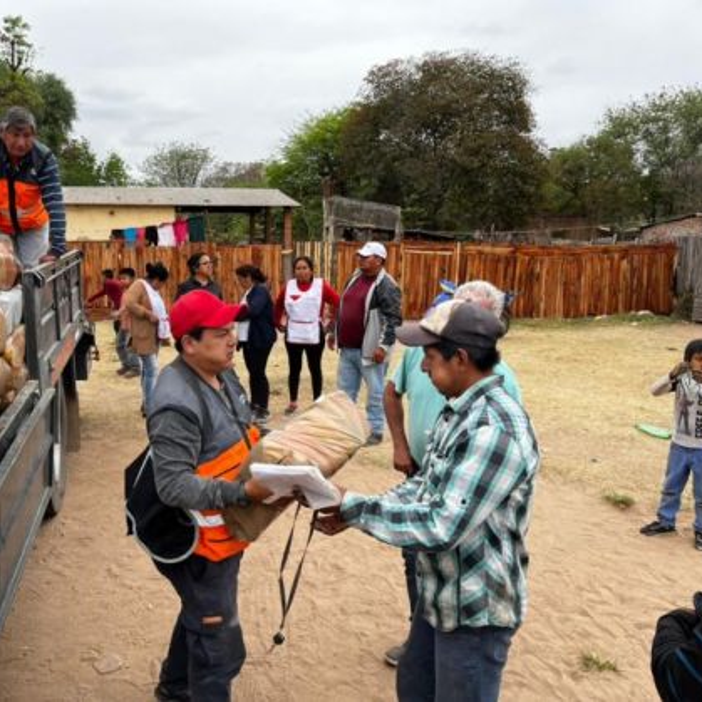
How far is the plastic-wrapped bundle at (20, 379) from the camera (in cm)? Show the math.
Edges: (18, 367), (16, 392)
Actual size ≈ 12.0 cm
Size in pixels = sqrt((18 - 16)^2 + (392 - 367)^2) = 25 px
Focal length ≈ 730 px
Distance = focal length * actual size / size in pixels = 730 * 12.0 / 25 = 350.4 cm
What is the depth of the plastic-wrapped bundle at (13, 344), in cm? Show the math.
Edges: (20, 325), (18, 368)
Actual size ≈ 20.7 cm
Size in pixels = sqrt((20 - 18)^2 + (368 - 325)^2) = 43 px
Distance = focal length * actual size / size in pixels = 730 * 20.7 / 43 = 351.4 cm
